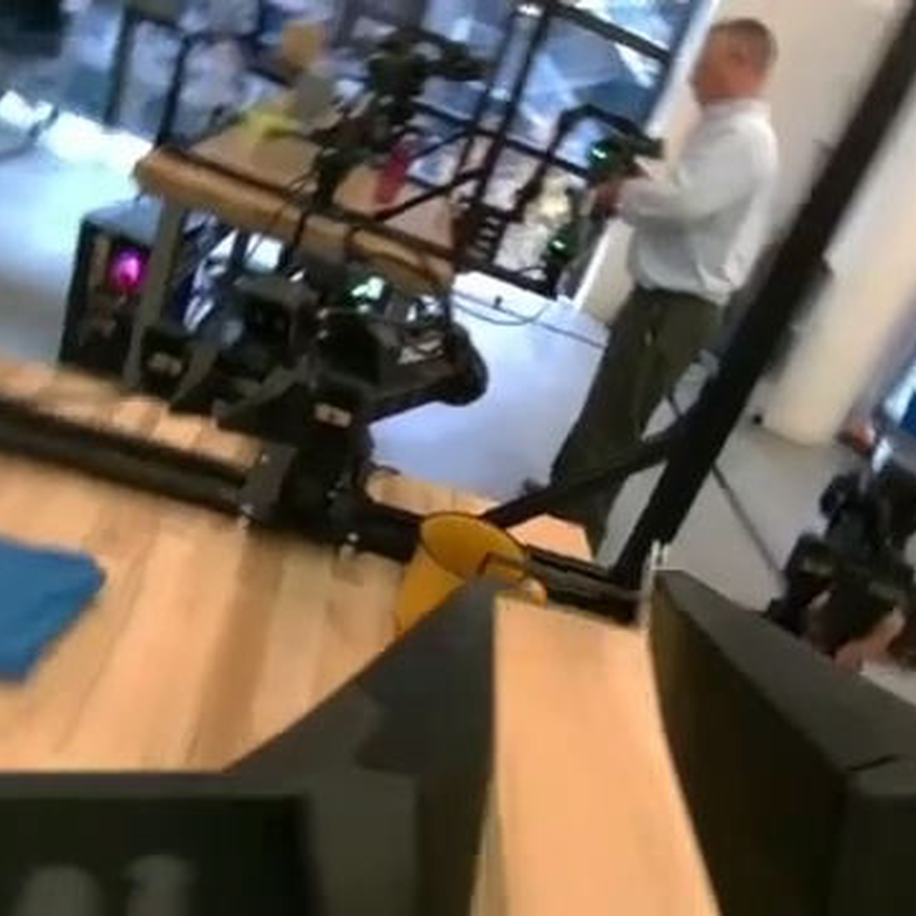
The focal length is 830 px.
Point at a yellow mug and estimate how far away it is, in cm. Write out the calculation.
Pixel: (466, 548)
Edge pixels: (406, 577), (525, 550)
Size in pixels = sqrt((525 - 406)^2 + (577 - 550)^2) = 122 px
Real size: about 11.8 cm
Depth = focal length * real size / size in pixels = 830 * 11.8 / 122 = 80.3 cm
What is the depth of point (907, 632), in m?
0.869
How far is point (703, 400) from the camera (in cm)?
81.4
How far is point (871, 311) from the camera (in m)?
4.285
